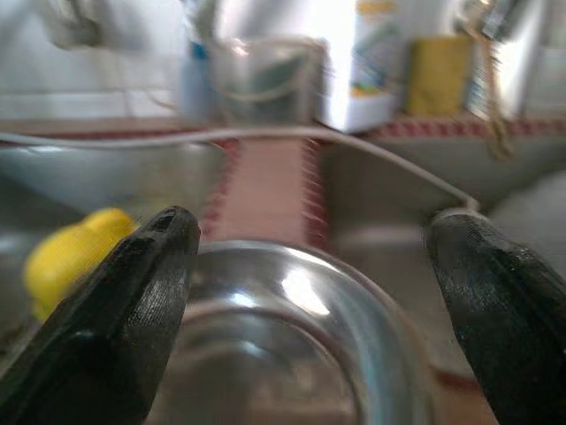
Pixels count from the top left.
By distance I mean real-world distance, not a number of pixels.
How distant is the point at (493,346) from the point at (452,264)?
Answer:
I'd say 2.2 centimeters.
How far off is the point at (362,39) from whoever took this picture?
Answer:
Roughly 36.0 centimeters.
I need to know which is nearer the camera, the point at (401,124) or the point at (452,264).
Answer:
The point at (452,264) is nearer.
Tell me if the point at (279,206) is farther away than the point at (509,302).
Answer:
Yes
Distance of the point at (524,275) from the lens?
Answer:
Looks like 6.9 centimeters.
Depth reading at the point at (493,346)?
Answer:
It's about 7.3 centimeters away.
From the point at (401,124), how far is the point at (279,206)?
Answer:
Around 24.0 centimeters.
